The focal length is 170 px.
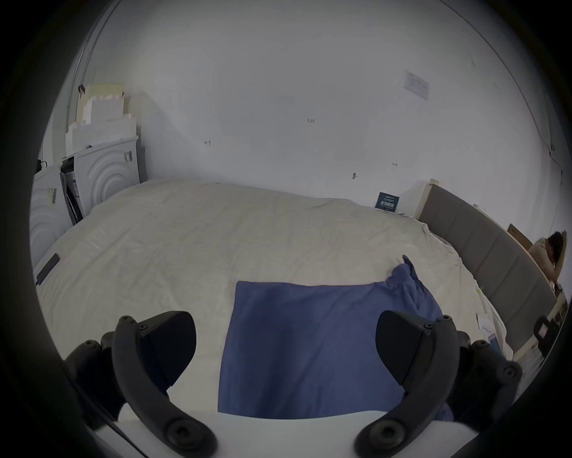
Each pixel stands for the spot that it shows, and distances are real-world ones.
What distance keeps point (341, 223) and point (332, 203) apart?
9.42 inches

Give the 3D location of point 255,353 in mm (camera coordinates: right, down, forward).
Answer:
(-56, 225, 250)

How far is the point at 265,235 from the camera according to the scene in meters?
0.57

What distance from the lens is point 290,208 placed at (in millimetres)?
801

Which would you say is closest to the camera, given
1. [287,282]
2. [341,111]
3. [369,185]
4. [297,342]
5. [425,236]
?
[297,342]

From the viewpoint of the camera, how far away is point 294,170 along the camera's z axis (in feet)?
3.33

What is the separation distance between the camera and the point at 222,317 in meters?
0.30

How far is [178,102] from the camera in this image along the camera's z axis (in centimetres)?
78.2

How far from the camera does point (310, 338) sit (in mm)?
292

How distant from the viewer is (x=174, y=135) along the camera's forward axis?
90.7 cm

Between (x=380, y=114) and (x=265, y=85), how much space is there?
2.380ft

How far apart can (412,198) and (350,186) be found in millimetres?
531

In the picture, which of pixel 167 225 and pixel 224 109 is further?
pixel 224 109

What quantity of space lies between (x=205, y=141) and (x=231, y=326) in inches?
43.08

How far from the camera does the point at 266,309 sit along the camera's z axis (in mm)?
335

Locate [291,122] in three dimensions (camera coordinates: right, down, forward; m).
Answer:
(0.031, -0.634, 0.868)

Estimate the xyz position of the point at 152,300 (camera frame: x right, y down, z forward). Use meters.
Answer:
(-0.303, 0.160, 0.281)

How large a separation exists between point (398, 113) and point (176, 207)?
54.11 inches

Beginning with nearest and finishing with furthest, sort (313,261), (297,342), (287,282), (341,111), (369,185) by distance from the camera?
(297,342) → (287,282) → (313,261) → (341,111) → (369,185)

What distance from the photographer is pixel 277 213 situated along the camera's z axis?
0.74m

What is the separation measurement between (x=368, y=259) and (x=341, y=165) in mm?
674

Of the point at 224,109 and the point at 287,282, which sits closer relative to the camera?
the point at 287,282

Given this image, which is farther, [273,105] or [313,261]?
[273,105]
